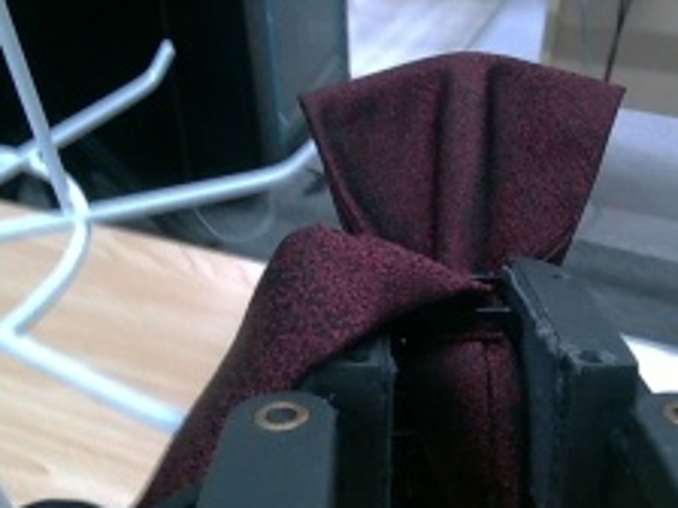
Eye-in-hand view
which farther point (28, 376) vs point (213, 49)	Point (213, 49)
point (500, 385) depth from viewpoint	3.4 inches
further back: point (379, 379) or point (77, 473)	Point (77, 473)
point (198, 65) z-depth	59.3 inches
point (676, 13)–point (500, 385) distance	53.9 inches
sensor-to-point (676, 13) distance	47.7 inches
